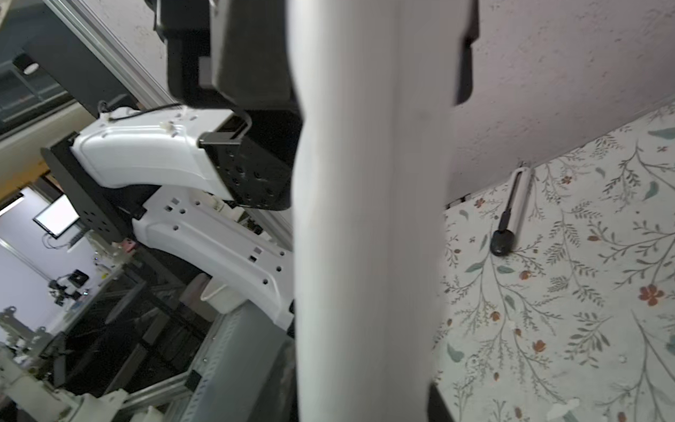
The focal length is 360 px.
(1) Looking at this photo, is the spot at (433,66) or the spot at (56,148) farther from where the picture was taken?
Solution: the spot at (56,148)
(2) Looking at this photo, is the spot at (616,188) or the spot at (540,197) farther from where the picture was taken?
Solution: the spot at (540,197)
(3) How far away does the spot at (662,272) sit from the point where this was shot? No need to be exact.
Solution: approx. 322 millimetres
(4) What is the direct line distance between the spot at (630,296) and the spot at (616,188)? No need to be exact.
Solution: approx. 136 millimetres
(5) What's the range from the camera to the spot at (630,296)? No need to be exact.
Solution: approx. 329 millimetres
